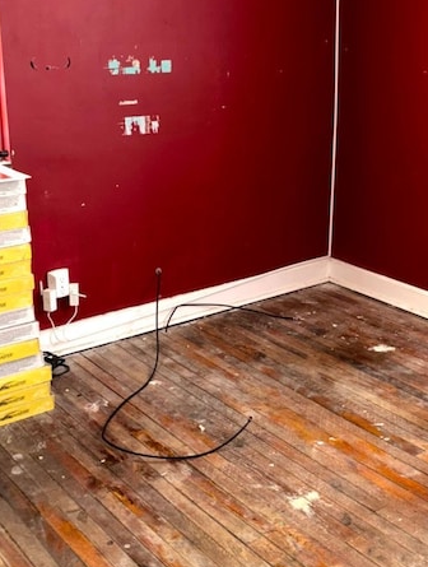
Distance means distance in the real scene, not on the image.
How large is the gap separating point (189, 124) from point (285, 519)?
1.99 m

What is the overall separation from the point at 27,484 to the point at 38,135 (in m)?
1.44

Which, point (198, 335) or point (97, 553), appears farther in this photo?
point (198, 335)

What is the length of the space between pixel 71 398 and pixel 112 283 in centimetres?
65

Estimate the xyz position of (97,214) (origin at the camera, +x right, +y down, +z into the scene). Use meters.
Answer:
(-0.53, -0.31, 3.70)

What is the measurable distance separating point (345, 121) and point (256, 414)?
1.90 meters

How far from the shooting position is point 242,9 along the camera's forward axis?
3.91 meters

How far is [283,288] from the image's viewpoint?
14.9ft

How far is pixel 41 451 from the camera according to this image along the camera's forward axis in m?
3.03

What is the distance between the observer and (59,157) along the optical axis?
3.52m

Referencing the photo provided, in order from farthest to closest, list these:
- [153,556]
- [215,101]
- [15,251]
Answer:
[215,101] > [15,251] > [153,556]

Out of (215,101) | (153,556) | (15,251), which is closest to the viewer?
(153,556)

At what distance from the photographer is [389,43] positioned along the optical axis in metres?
4.03

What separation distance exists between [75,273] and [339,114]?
68.7 inches

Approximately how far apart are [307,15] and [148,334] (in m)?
1.84

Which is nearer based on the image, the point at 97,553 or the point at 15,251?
the point at 97,553

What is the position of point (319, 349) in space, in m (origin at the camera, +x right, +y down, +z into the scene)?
(0.49, 0.31, 3.82)

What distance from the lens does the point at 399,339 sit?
3908 mm

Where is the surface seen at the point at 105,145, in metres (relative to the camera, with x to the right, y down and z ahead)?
(-0.49, -0.62, 3.64)

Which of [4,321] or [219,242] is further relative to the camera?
[219,242]

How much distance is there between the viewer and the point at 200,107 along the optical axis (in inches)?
153

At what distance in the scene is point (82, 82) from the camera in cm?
350

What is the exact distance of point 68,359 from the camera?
12.3ft
